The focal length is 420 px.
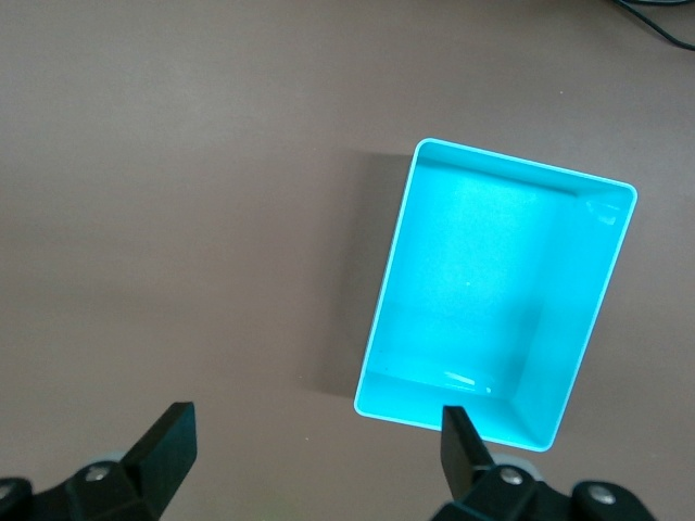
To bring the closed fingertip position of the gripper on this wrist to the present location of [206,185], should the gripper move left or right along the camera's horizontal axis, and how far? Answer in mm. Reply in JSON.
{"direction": "left", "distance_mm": 177}

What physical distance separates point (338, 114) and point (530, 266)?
0.319m

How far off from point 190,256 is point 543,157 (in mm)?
479

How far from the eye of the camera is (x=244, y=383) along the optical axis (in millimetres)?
596

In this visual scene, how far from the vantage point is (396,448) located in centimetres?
60.9

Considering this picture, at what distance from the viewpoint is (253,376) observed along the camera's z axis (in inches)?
23.38

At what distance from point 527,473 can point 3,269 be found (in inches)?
27.70

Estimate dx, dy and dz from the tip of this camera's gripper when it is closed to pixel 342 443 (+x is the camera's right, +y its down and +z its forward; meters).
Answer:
(0.000, 0.204, 0.446)

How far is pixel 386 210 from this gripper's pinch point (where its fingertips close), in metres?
0.410

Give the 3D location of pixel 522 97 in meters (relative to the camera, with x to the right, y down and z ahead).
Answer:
(0.215, -0.206, 0.521)

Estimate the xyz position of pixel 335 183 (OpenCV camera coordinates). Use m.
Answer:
(-0.020, -0.101, 0.544)

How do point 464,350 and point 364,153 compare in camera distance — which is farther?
point 464,350

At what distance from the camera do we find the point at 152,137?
539 millimetres

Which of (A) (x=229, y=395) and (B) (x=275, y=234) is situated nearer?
(B) (x=275, y=234)

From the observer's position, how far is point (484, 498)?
3.80 inches

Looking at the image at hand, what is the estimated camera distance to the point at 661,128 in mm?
523

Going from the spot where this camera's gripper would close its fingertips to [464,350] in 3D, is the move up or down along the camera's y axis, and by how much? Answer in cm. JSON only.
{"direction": "down", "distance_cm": 6.1}

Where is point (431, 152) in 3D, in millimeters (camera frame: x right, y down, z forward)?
(94, -127, 487)

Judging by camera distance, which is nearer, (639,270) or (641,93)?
(641,93)

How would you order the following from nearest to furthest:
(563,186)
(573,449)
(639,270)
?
(563,186), (639,270), (573,449)

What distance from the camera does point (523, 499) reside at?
0.096m

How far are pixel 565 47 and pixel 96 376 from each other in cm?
76.6

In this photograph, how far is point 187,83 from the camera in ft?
1.726

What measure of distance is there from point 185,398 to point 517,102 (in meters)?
0.603

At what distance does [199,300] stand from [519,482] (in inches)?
21.10

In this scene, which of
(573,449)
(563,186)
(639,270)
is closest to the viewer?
(563,186)

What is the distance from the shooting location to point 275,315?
0.578m
